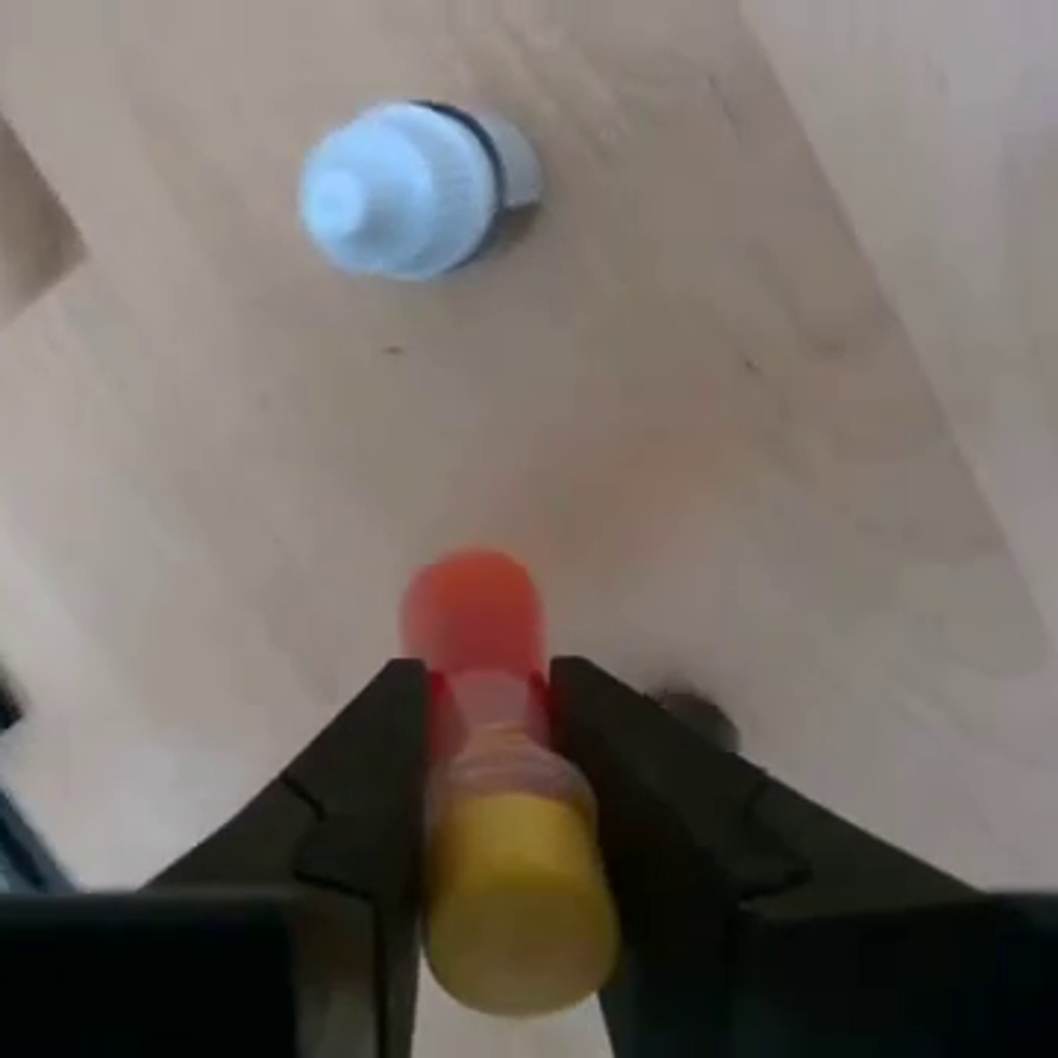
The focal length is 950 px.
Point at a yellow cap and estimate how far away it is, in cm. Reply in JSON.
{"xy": [518, 900], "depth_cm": 7.5}
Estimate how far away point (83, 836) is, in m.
0.203
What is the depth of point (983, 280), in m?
0.113
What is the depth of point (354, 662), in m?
0.163
